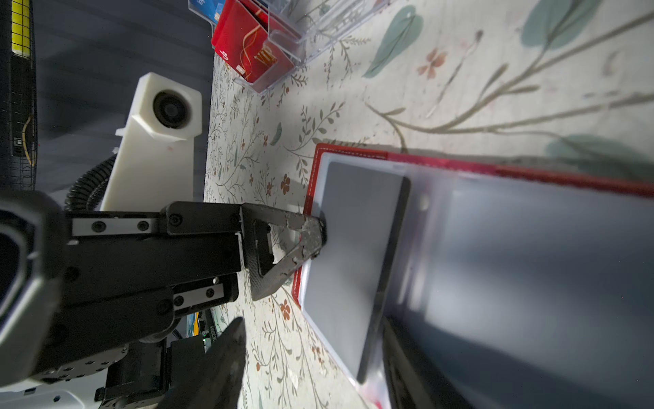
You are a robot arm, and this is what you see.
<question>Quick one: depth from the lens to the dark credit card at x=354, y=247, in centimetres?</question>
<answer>Around 11.0 cm.</answer>
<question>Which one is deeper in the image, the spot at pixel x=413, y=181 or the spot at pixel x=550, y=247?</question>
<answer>The spot at pixel x=413, y=181.</answer>
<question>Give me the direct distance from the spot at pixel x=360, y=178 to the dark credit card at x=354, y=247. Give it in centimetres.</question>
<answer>Around 3.1 cm.</answer>
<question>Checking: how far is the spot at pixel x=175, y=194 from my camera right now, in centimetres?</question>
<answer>Around 15.7 cm.</answer>
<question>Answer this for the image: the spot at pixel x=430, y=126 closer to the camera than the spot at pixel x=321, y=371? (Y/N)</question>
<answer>Y.</answer>
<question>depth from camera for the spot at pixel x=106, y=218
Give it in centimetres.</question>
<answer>Around 12.9 cm.</answer>
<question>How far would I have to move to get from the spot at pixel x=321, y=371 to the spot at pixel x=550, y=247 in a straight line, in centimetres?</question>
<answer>Around 13.5 cm.</answer>
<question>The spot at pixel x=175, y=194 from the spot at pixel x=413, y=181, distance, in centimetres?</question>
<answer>Around 15.0 cm.</answer>
